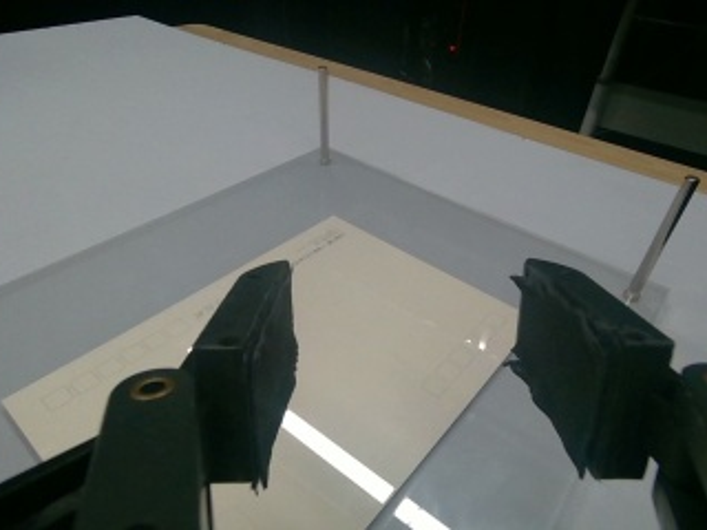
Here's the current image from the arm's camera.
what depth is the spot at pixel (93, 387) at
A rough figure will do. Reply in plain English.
The z-distance from the camera to the spot at pixel (93, 387) is 189 millimetres.
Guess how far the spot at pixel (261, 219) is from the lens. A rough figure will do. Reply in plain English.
In this image, the depth of the spot at pixel (261, 219) is roughly 290 millimetres.
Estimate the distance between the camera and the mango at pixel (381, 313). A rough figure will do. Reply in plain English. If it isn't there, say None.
None
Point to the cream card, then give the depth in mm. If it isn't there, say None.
(372, 299), 239 millimetres
